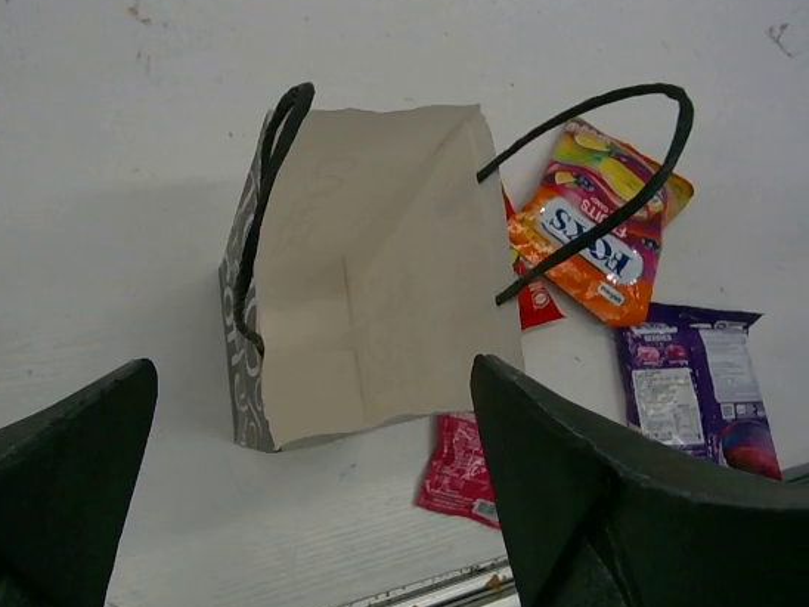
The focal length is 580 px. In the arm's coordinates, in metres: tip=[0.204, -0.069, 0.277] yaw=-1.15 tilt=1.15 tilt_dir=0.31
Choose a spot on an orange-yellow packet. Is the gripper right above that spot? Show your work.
Orange-yellow packet: at (594, 173)
Going straight down, the gripper lands at: (241, 409)
Gap right in the picture ≈ 0.287 m
Gap up in the picture ≈ 0.198 m
Picture right, in the arm's axes = (cos(yaw), sin(yaw)) = (cos(-1.15), sin(-1.15)) = (0.408, -0.913)
Picture up, in the arm's axes = (-sin(yaw), cos(yaw)) = (0.913, 0.408)
Move = gap right · picture right + gap up · picture up = 0.287 · (0.408, -0.913) + 0.198 · (0.913, 0.408) = (0.298, -0.181) m
New position = tip + move = (0.204, -0.069) + (0.298, -0.181) = (0.502, -0.250) m
Distance to move = √(0.298² + (-0.181)²) = 0.349 m
Lined up (within 0.02 m)? 0.349 ≥ 0.02, so no
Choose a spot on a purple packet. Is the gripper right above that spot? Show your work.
Purple packet: at (693, 393)
Going straight down, the gripper lands at: (241, 409)
Gap right in the picture ≈ 0.360 m
Gap up in the picture ≈ 0.014 m
Picture right, in the arm's axes = (cos(yaw), sin(yaw)) = (cos(-1.15), sin(-1.15)) = (0.408, -0.913)
Picture up, in the arm's axes = (-sin(yaw), cos(yaw)) = (0.913, 0.408)
Move = gap right · picture right + gap up · picture up = 0.360 · (0.408, -0.913) + 0.014 · (0.913, 0.408) = (0.160, -0.323) m
New position = tip + move = (0.204, -0.069) + (0.160, -0.323) = (0.364, -0.392) m
Distance to move = √(0.160² + (-0.323)²) = 0.360 m
Lined up (within 0.02 m)? 0.360 ≥ 0.02, so no
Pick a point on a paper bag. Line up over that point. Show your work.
Paper bag: at (411, 242)
Going straight down, the gripper lands at: (241, 409)
Gap right in the picture ≈ 0.077 m
Gap up in the picture ≈ 0.083 m
Picture right, in the arm's axes = (cos(yaw), sin(yaw)) = (cos(-1.15), sin(-1.15)) = (0.408, -0.913)
Picture up, in the arm's axes = (-sin(yaw), cos(yaw)) = (0.913, 0.408)
Move = gap right · picture right + gap up · picture up = 0.077 · (0.408, -0.913) + 0.083 · (0.913, 0.408) = (0.107, -0.036) m
New position = tip + move = (0.204, -0.069) + (0.107, -0.036) = (0.311, -0.105) m
Distance to move = √(0.107² + (-0.036)²) = 0.113 m
Lined up already (within 0.02 m)? 0.113 ≥ 0.02, so no
